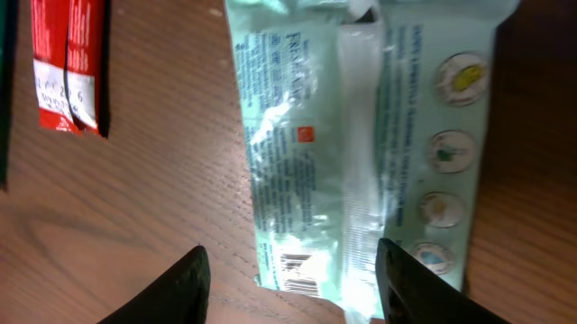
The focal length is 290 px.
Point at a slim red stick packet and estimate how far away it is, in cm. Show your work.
Position in the image: (67, 19)
Endpoints: (34, 67), (100, 67)
Size in the image = 100 - 34 = 66 px
True size ≈ 2.9 cm
Depth = focal length · true size / size in the image = 290 · 2.9 / 66 = 12.7 cm
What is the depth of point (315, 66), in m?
0.083
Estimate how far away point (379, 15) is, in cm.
7.5
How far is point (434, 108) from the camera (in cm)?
7.7
